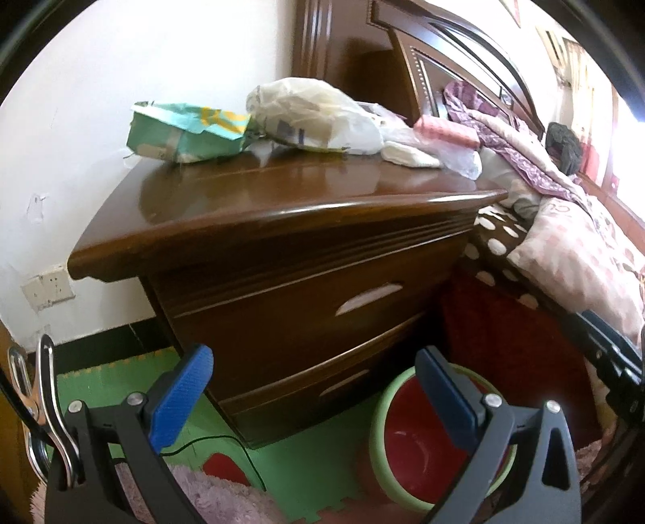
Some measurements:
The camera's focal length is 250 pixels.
How far back from the lens is the pink pack seen at (x=448, y=131)?
A. 12.9 cm
B. 21.5 cm
B. 21.5 cm
How far back from the lens is the white tissue wad seen at (x=407, y=155)?
A. 6.3 cm
B. 39.2 cm
C. 21.3 cm
D. 11.6 cm
C. 21.3 cm
How far back from the lens is the crumpled white plastic bag seen at (x=315, y=117)?
A. 67.9 cm
B. 16.6 cm
C. 33.5 cm
B. 16.6 cm
How far back from the lens is the dark wooden nightstand seen at (x=281, y=210)?
A. 7.6 cm
B. 11.3 cm
B. 11.3 cm
How far back from the lens is point (x=352, y=146)?
A. 3.9 cm
B. 11.6 cm
C. 6.7 cm
D. 20.2 cm
D. 20.2 cm
How far back from the lens is point (x=311, y=200)?
A. 12.1 cm
B. 23.8 cm
A. 12.1 cm
Compute the depth of the torn green wrapper seen at (x=186, y=133) in camera coordinates.
A. 16.3 cm
B. 4.1 cm
C. 2.1 cm
D. 8.2 cm
A. 16.3 cm
